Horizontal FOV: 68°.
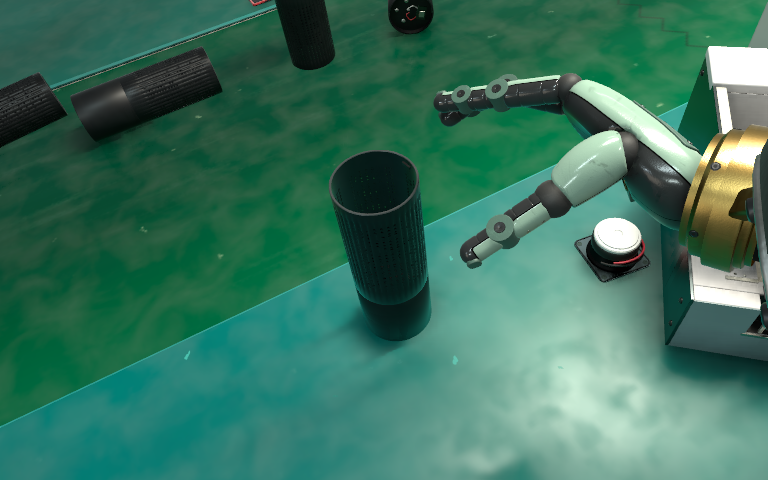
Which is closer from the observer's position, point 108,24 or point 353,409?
point 353,409

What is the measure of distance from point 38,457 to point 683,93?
28.49 inches

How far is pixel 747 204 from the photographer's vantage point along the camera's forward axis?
0.070 meters

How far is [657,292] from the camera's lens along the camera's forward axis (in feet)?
1.589

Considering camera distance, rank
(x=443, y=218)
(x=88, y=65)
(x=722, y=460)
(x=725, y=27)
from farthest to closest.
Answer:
(x=88, y=65)
(x=725, y=27)
(x=443, y=218)
(x=722, y=460)

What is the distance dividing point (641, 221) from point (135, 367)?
18.80 inches

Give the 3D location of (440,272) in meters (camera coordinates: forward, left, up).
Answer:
(0.523, -0.052, -0.030)

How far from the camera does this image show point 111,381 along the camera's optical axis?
49.2 cm

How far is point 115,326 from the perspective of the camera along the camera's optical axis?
530mm

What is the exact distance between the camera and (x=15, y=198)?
0.658m

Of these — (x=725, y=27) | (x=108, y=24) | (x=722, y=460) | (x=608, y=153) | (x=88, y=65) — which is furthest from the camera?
(x=108, y=24)

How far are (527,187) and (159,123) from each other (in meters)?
0.459

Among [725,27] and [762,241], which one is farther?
[725,27]

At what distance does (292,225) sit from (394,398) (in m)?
0.217

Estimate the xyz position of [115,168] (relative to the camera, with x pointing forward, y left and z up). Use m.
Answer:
(0.670, 0.316, 0.084)

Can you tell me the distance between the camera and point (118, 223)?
2.012 feet

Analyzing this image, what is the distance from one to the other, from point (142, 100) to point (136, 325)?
0.966 ft

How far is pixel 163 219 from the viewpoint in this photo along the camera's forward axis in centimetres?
60.9

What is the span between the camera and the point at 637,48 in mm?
697

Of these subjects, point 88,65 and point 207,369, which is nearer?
point 207,369

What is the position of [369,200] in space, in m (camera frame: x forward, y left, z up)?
(0.428, 0.011, 0.030)

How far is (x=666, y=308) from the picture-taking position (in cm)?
46.2

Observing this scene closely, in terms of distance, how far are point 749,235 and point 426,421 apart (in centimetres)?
27.5
